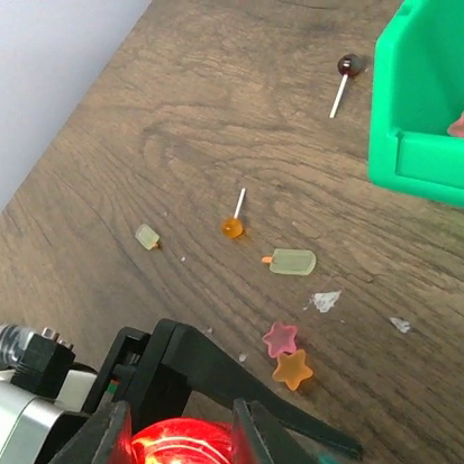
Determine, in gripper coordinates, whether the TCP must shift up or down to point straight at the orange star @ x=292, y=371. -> It's down in the gripper's frame.
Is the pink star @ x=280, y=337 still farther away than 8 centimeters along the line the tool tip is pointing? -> yes
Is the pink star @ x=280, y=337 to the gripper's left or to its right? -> The answer is right.
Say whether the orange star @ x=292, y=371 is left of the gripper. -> no
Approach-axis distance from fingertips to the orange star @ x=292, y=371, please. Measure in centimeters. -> The orange star @ x=292, y=371 is 11.9 centimeters ahead.
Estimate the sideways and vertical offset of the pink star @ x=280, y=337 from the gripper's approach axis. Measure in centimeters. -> It's 5.7 centimeters right and 6.9 centimeters down in the gripper's frame.
